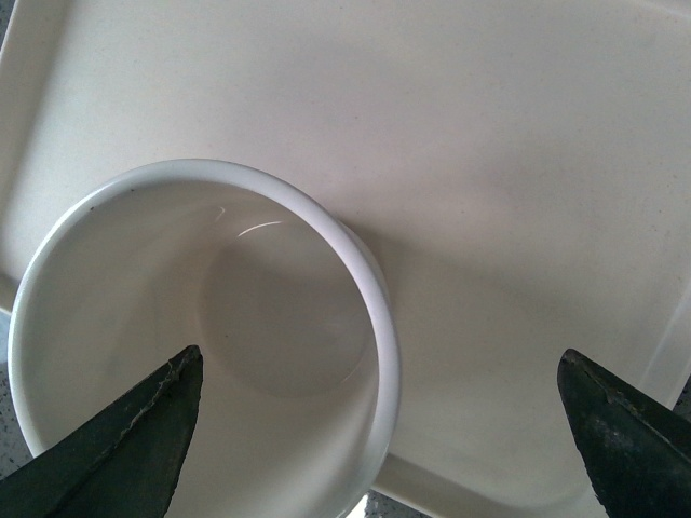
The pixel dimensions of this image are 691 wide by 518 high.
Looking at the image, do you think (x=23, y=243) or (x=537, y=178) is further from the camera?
(x=23, y=243)

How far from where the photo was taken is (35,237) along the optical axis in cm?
19.1

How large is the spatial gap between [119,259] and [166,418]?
55mm

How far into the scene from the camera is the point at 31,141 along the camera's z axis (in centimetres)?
19.0

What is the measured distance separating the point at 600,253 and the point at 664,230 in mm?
24

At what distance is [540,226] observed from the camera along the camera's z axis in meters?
0.166

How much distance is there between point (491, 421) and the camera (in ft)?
0.561

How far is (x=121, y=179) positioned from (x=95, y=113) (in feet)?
0.397

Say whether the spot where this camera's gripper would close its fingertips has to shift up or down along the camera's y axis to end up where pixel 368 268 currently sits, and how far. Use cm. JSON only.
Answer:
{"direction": "up", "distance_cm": 2.2}

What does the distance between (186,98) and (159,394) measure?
0.142m

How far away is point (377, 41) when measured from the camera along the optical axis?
17.1 cm

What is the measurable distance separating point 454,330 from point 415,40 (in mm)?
116

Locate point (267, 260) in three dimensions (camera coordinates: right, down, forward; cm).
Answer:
(-3.3, -0.1, 17.9)

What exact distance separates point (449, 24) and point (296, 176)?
85 mm

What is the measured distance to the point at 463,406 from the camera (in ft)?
0.565

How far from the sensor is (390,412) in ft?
0.292

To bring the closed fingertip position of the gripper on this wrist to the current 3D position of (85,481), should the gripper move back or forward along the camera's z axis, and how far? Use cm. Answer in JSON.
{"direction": "back", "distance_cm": 4.0}

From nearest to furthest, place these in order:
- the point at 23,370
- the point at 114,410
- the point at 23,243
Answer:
the point at 114,410
the point at 23,370
the point at 23,243

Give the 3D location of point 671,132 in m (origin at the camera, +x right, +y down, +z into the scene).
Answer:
(0.122, -0.049, 0.159)

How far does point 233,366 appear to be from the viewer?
180 millimetres

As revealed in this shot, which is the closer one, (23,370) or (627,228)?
(23,370)

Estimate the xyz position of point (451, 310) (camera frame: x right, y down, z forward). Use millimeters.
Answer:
(42, 18, 171)

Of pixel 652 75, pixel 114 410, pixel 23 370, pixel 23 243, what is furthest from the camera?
pixel 23 243

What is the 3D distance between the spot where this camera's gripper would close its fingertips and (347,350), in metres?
0.077

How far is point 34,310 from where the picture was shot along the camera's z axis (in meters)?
0.100

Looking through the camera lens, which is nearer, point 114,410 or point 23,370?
point 114,410

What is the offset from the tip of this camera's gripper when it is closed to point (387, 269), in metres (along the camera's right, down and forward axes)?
(0.009, -0.020, 0.073)
